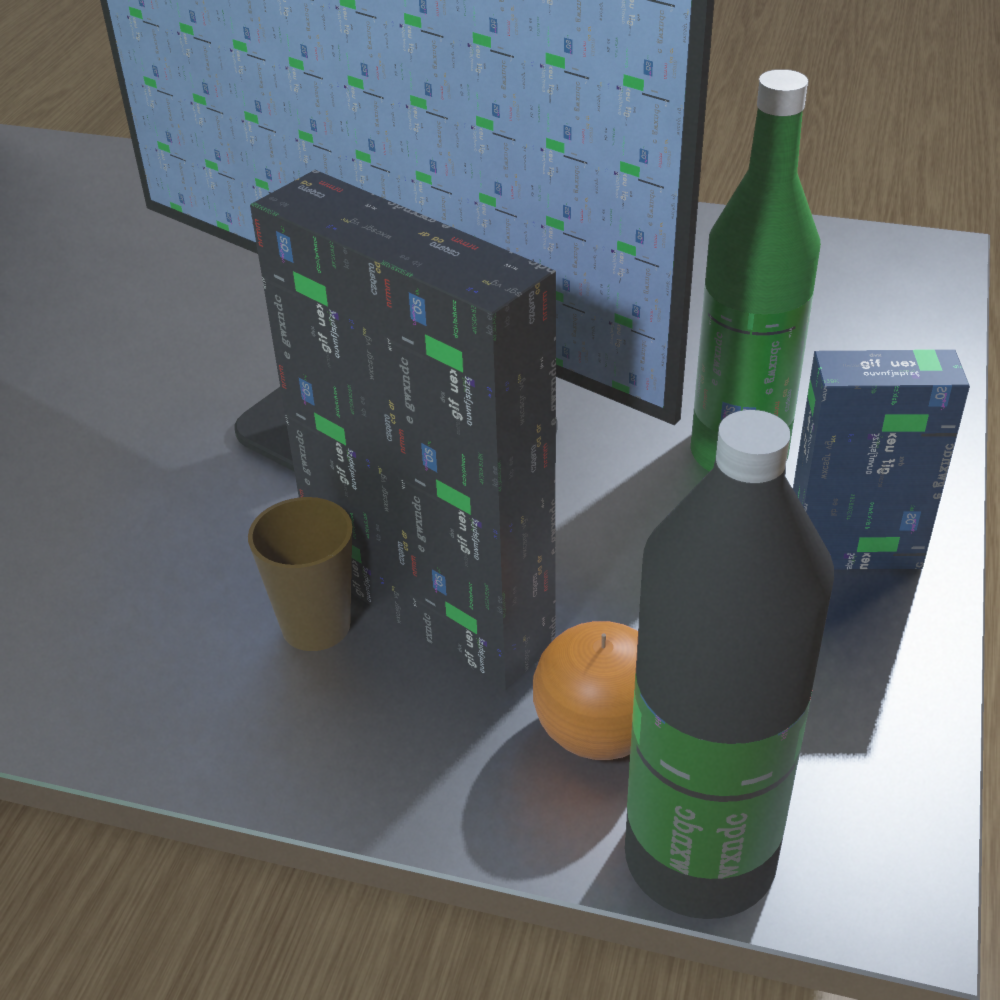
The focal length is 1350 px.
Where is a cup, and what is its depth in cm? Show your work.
Position in the image: (309, 587)
Edges: (300, 497), (300, 649)
Size in pixels = 649 − 497 = 152 px
Real size ≈ 10.2 cm
Distance = focal length × real size ÷ size in pixels = 1350 × 10.2 ÷ 152 = 90.6 cm
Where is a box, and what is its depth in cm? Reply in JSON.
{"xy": [421, 412], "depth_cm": 76.8}
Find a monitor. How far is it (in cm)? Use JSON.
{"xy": [450, 142], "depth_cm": 85.9}
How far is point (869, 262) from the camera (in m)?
1.246
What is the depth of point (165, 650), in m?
0.908
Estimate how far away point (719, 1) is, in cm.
337.5
